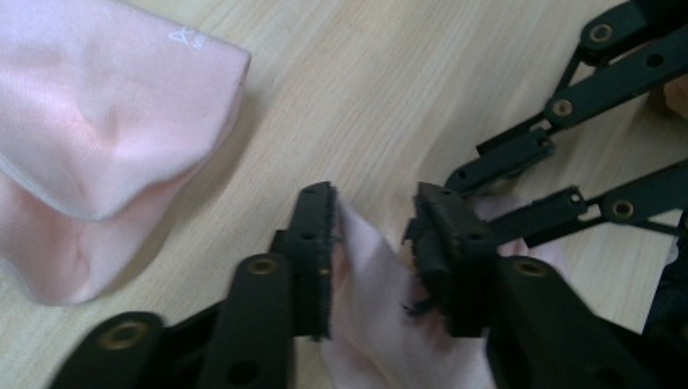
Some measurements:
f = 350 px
Which of the surface at <15, 158> or the surface at <364, 213> is the shorter distance from the camera? Reply in plain English.
Answer:
The surface at <15, 158> is nearer the lens.
For the log: distance between the surface at <192, 166> and the surface at <495, 274>? Reply in plain English.
Answer:
It comes to 9.4 centimeters.
Determine the distance from the surface at <15, 158> to the surface at <232, 132>. Reply in plain English.
Answer:
I'd say 6.2 centimeters.
How far from the camera would you say the surface at <197, 174> is? Reply in plain English.
Answer:
About 12.9 centimeters.
Distance to the surface at <192, 166> exceeds distance to the surface at <495, 274> by how much? Reply in plain English.
Answer:
By about 4.2 centimeters.
What's the depth to the surface at <232, 132>? Reply in plain English.
Answer:
Close to 13.4 centimeters.
Give me the depth of the surface at <120, 266>. Reply in plain English.
Answer:
I'd say 11.4 centimeters.
